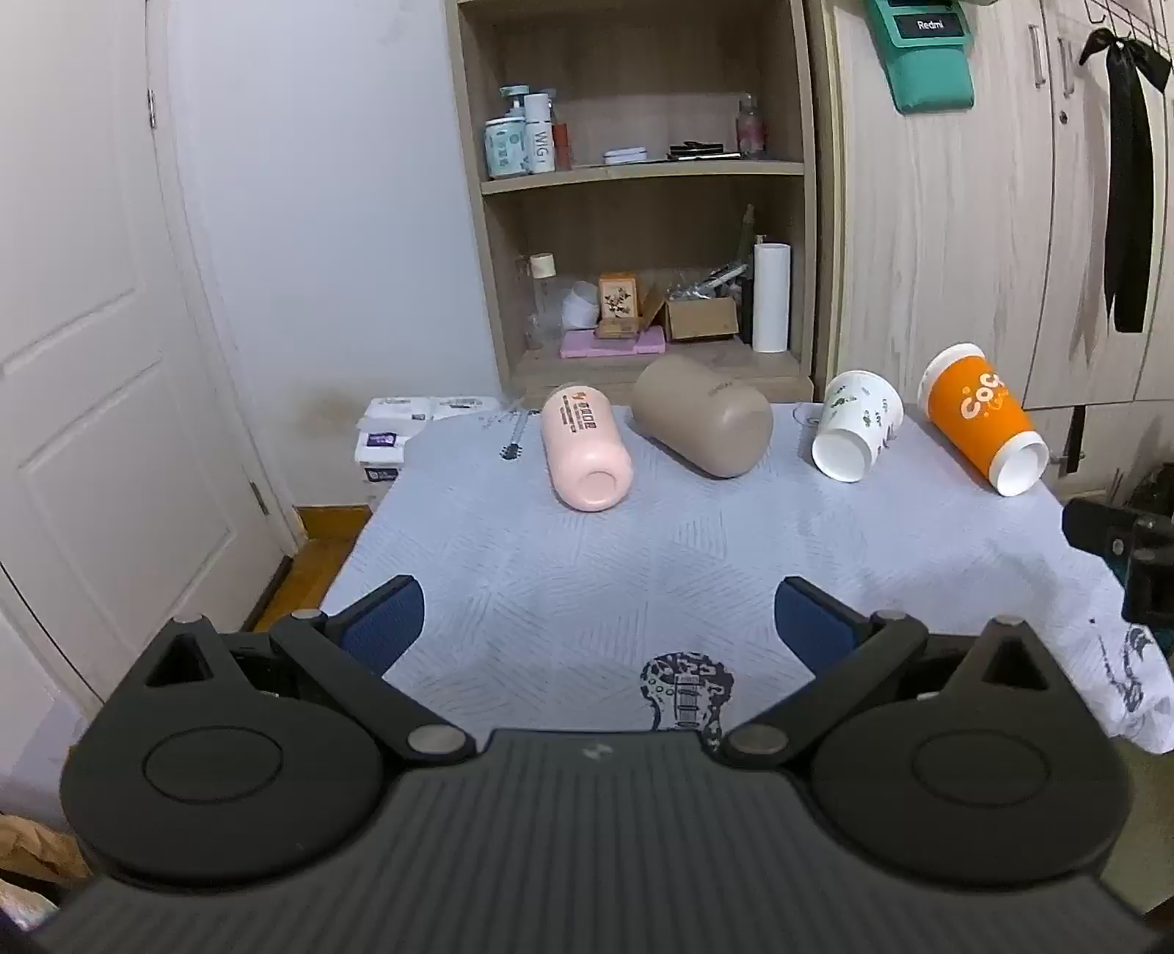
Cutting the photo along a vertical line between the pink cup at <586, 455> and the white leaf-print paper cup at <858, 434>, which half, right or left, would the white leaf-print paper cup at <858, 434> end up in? Right.
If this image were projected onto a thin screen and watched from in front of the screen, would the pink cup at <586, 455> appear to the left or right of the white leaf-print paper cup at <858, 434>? Left.
